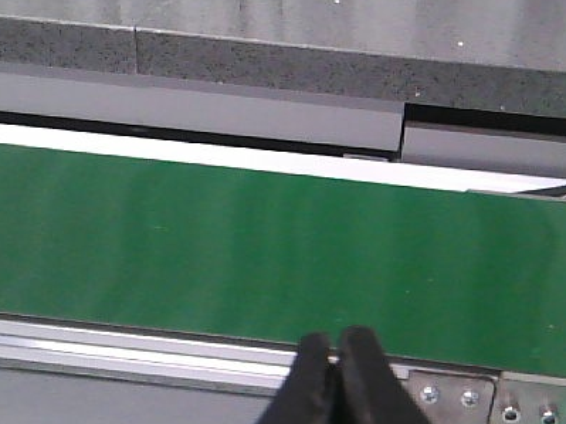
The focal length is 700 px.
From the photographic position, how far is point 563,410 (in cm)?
26.6

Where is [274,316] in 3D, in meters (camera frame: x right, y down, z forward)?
(-0.003, 0.044, 0.296)

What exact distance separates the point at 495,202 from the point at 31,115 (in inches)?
16.48

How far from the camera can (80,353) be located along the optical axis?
29.2cm

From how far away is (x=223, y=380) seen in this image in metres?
0.288

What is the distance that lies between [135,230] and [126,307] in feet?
0.199

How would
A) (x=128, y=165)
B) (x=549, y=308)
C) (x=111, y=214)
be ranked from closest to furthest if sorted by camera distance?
(x=549, y=308) → (x=111, y=214) → (x=128, y=165)

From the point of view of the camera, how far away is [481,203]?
38.6cm

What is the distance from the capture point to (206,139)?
2.012 ft

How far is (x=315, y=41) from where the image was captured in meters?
0.559

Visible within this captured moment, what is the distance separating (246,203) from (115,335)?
11.4 cm

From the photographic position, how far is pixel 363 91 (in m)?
0.558

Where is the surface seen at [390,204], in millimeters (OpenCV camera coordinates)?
(59, -4, 380)

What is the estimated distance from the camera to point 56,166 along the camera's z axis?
0.403 metres

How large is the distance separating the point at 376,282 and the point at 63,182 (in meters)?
0.182

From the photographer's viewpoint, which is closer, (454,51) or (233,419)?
(233,419)

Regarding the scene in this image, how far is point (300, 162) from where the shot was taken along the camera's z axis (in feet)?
1.927

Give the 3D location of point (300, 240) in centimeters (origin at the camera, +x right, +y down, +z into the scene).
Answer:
(0.9, 1.4, 34.7)

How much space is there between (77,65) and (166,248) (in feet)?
0.991

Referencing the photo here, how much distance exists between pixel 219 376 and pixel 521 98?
1.205 ft

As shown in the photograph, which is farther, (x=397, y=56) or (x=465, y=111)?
(x=465, y=111)

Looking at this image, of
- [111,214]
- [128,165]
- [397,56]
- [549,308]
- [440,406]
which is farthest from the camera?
[397,56]
